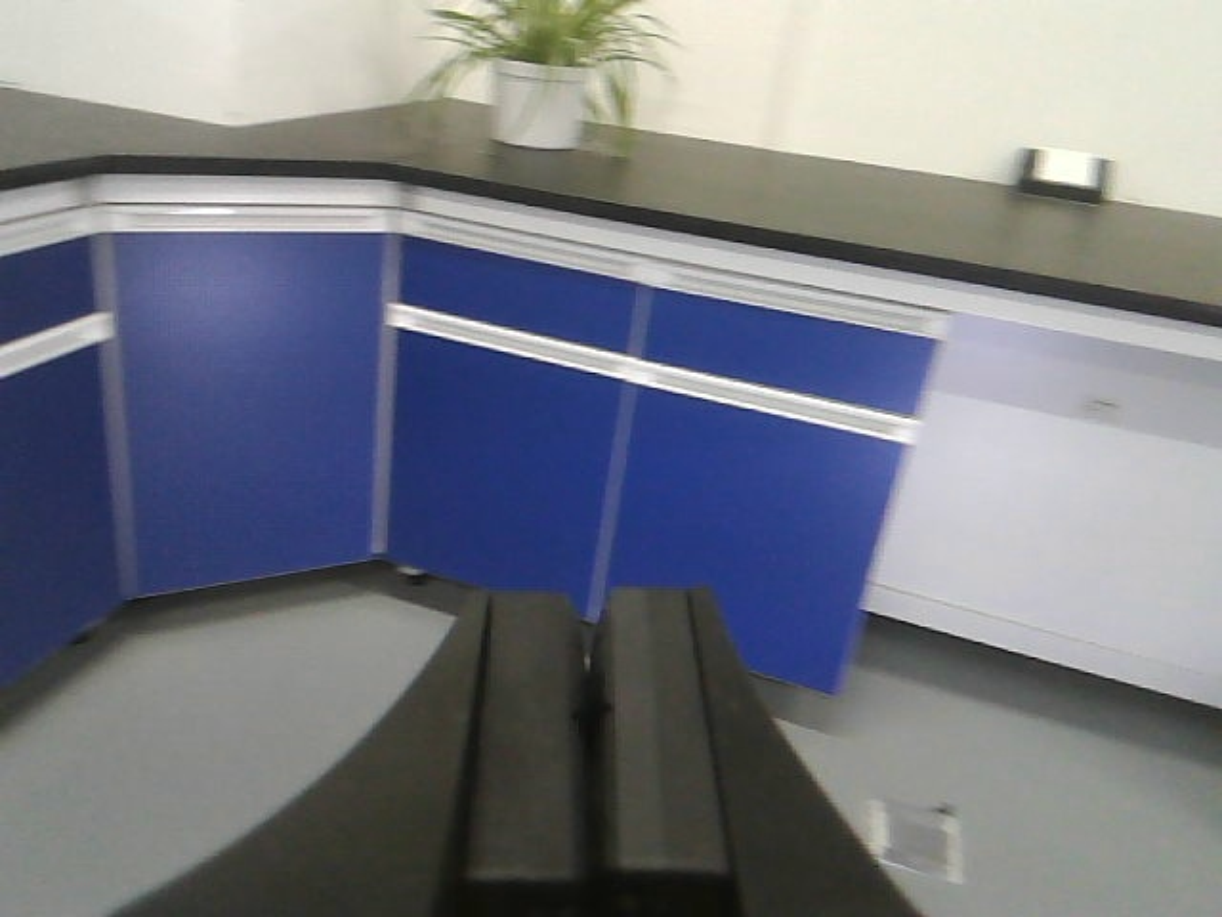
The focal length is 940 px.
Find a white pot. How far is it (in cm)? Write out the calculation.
Position in the image: (539, 98)
Opposite edges: (493, 102), (586, 112)
Size in pixels = √((586 − 493)² + (112 − 102)²) = 94 px
Real size ≈ 15.7 cm
Depth = focal length × real size ÷ size in pixels = 940 × 15.7 ÷ 94 = 157.0 cm
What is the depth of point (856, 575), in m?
1.354
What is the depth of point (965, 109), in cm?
173.0
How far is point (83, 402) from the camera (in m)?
1.296
